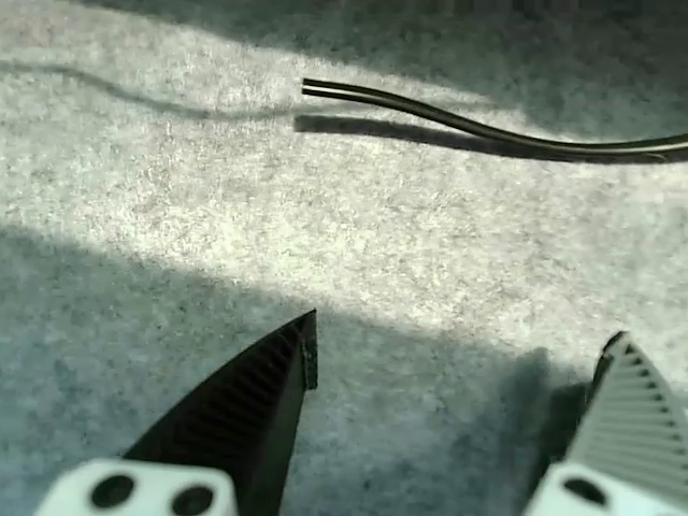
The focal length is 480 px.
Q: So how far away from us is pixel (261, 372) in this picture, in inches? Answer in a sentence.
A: The estimated depth of pixel (261, 372) from the camera is 4.2 in.
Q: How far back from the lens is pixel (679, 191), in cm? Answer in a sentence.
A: Looking through the camera, pixel (679, 191) is about 14.1 cm away.
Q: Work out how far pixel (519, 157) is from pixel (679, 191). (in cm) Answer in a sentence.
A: A straight line from pixel (519, 157) to pixel (679, 191) would be 4.8 cm long.
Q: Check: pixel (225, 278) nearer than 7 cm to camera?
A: no
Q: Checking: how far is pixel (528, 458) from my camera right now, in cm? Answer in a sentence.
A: From where the picture was taken, pixel (528, 458) is about 13.4 cm away.
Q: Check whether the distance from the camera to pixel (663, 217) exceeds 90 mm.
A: yes
